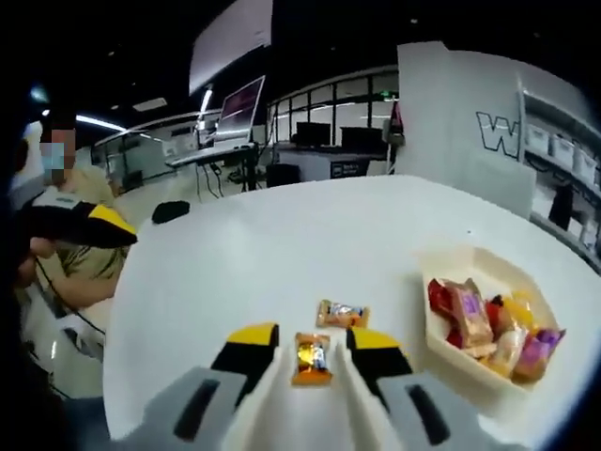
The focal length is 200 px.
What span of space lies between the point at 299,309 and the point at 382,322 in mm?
77

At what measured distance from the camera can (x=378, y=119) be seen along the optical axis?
2.909 meters

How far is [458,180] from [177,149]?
6.792 m

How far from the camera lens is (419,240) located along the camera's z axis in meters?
0.292

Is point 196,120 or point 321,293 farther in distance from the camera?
point 196,120

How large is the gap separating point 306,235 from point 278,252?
2.43 inches

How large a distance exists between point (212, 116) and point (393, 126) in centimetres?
539.2

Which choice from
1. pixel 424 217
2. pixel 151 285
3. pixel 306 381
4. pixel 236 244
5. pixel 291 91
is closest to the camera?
pixel 306 381

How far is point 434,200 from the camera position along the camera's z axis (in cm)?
52.4

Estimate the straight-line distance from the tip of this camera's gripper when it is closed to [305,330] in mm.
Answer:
36

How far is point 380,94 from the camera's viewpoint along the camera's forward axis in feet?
8.729

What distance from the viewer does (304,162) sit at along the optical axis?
2.322 meters

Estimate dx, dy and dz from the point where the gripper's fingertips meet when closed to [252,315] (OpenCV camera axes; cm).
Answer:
(-6.4, 1.7, 3.4)

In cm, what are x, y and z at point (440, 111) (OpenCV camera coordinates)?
(154.9, -146.5, 159.8)

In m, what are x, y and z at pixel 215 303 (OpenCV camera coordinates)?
(-0.093, 0.067, 0.169)

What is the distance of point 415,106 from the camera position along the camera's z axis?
1.797 metres

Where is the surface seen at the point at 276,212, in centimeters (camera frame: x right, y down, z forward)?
(-6.6, -4.3, 38.1)

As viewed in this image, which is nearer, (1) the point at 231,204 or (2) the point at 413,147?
(1) the point at 231,204

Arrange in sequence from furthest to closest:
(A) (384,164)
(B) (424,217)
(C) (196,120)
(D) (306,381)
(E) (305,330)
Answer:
(C) (196,120), (A) (384,164), (B) (424,217), (E) (305,330), (D) (306,381)

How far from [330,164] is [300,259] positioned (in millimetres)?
1951

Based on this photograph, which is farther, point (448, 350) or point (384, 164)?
point (384, 164)

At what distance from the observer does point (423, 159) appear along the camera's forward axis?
2.012 metres

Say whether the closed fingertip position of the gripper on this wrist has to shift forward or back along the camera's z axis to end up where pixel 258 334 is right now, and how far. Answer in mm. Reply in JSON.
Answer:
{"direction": "back", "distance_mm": 41}

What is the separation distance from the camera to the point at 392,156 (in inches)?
90.60

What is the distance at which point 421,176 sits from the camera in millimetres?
2110

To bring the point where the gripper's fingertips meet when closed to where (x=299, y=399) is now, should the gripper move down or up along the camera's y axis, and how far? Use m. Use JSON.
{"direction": "down", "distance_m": 0.053}

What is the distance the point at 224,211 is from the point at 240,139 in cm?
31.8
